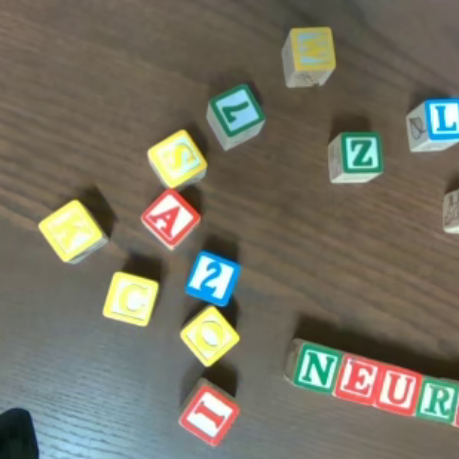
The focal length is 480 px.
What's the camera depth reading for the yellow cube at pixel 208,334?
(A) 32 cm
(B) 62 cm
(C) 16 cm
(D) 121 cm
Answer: A
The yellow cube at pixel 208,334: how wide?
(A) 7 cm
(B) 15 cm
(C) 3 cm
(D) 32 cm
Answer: C
